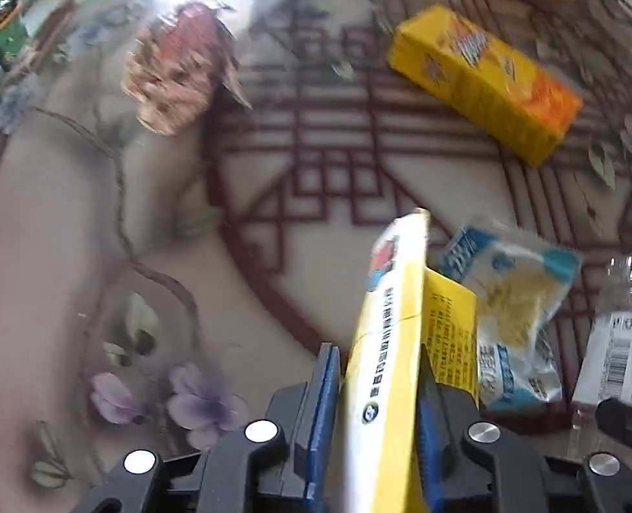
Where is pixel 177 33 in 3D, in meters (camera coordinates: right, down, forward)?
(-0.085, -0.129, 0.198)

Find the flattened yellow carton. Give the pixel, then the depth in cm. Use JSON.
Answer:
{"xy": [406, 361], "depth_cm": 10.0}

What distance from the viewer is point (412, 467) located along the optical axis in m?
0.08

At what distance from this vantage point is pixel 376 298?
0.12m

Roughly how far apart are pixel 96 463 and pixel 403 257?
192 millimetres

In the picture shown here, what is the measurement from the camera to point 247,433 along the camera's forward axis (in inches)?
3.14

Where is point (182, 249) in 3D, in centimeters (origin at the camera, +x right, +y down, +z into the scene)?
(-7.5, -0.4, 21.5)

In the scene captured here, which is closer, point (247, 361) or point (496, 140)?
point (247, 361)

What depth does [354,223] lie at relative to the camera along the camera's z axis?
223 millimetres

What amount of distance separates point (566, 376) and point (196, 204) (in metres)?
0.24

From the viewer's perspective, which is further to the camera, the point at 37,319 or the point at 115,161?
the point at 115,161

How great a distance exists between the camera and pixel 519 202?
0.23 meters

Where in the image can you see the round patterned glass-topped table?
(69, 238)

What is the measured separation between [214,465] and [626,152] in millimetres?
364

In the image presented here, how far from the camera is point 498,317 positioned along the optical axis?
0.18 m

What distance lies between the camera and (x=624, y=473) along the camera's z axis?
52 millimetres

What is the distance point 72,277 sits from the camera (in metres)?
0.21

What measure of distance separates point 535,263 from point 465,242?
0.127ft

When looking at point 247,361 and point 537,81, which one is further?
point 537,81
